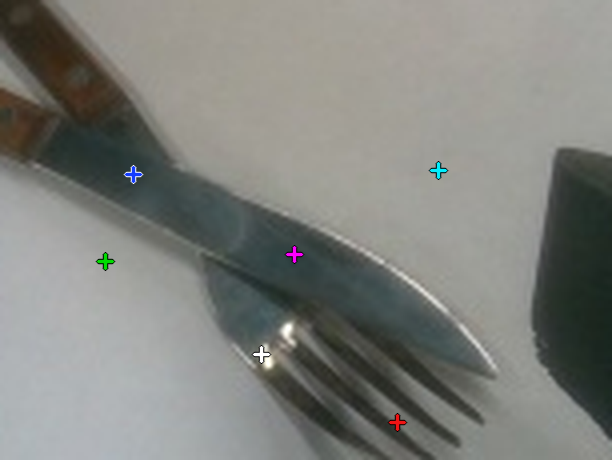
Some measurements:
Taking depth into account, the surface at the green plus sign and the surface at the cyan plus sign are 7.4cm apart.
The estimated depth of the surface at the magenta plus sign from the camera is 17.8cm.
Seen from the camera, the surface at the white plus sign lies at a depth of 17.5cm.
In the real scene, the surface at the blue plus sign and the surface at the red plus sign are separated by 7.4cm, point to point.
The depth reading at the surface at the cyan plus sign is 19.3cm.
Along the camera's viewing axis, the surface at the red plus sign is 17.0cm out.
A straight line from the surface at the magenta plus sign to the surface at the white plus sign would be 2.1cm long.
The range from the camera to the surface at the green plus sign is 18.7cm.
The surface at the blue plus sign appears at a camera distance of 18.8cm.
